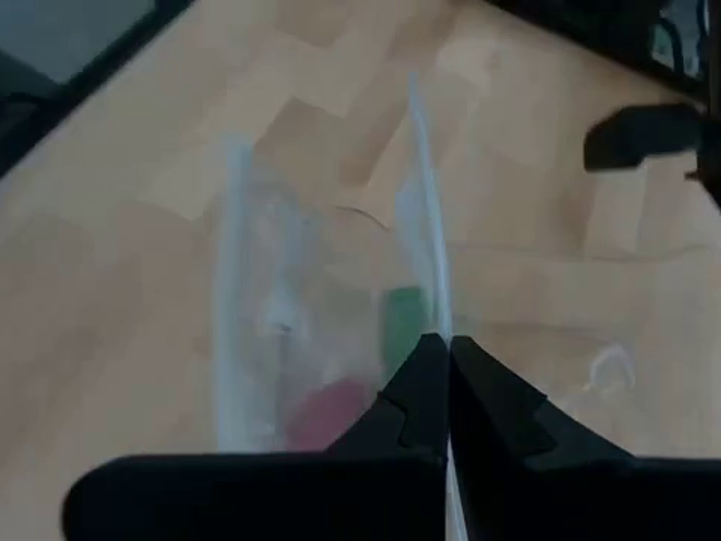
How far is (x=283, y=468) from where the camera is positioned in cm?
3.5

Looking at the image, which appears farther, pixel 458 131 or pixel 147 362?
pixel 458 131

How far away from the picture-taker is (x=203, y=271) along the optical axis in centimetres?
31.1

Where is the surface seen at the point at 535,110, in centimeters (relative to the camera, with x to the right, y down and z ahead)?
(15.7, -14.3, 42.4)

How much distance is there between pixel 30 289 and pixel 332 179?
19.6 centimetres

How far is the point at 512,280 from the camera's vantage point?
341 millimetres

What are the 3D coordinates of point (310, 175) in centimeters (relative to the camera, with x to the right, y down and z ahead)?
(-3.5, -6.9, 35.6)

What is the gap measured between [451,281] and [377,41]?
237 mm

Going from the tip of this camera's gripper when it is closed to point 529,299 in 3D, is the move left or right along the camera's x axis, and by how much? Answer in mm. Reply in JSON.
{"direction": "right", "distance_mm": 100}

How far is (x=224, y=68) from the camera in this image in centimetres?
38.9

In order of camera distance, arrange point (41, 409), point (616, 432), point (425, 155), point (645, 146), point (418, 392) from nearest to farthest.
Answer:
point (418, 392) → point (645, 146) → point (41, 409) → point (616, 432) → point (425, 155)

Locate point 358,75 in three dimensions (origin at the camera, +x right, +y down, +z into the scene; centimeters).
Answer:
(-0.1, -16.2, 40.8)

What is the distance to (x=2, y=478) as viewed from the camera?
0.247m

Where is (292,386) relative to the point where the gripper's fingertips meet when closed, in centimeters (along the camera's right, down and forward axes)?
(-5.8, 4.8, 17.8)

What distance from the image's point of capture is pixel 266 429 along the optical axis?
272 mm

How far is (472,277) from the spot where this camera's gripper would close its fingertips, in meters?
0.237

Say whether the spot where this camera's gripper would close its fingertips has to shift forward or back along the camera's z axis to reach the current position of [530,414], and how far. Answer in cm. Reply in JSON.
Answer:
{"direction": "back", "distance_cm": 4.1}

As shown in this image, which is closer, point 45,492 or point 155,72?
point 45,492

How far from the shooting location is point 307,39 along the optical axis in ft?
1.371

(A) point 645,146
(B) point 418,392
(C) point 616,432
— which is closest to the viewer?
(B) point 418,392

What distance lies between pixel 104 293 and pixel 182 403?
0.082m

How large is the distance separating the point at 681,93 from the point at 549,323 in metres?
0.327

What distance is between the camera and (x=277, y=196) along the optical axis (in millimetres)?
343

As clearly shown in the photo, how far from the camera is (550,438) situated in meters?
0.060

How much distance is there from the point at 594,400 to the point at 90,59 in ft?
1.412

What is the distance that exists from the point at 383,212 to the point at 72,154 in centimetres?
20.9
